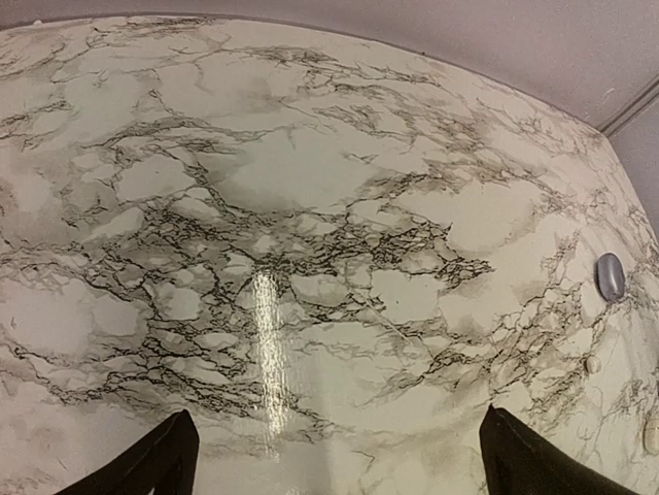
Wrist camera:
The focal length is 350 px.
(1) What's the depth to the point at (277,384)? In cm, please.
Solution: 19.9 cm.
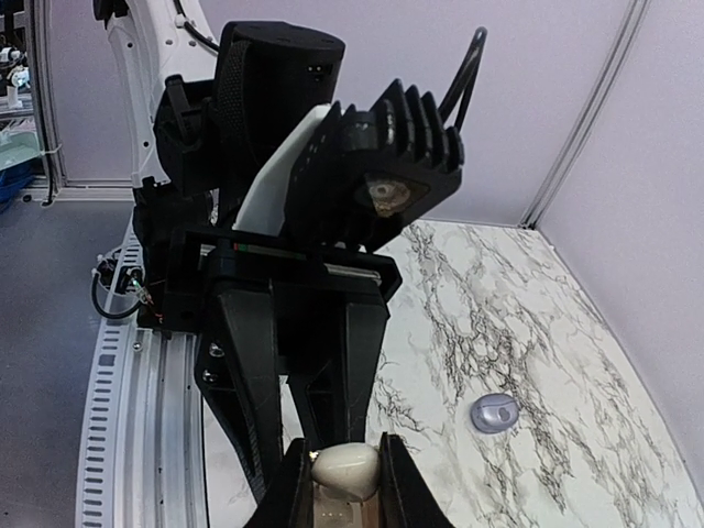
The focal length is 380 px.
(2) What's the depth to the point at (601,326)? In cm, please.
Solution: 60.7 cm.
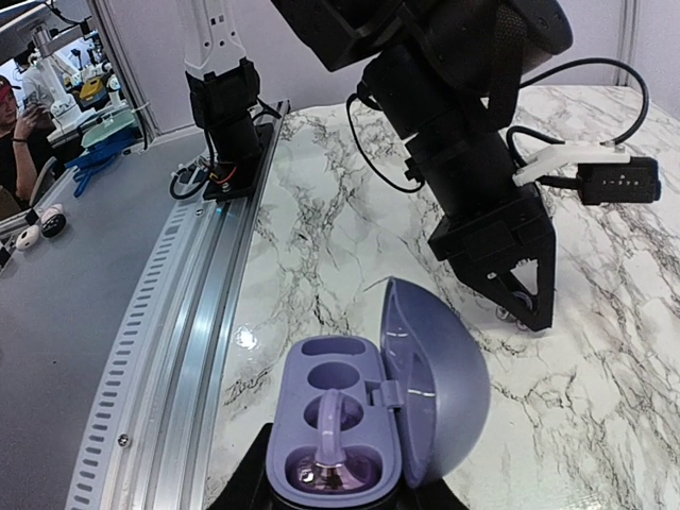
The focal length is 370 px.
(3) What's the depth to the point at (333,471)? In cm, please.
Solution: 6.3 cm.
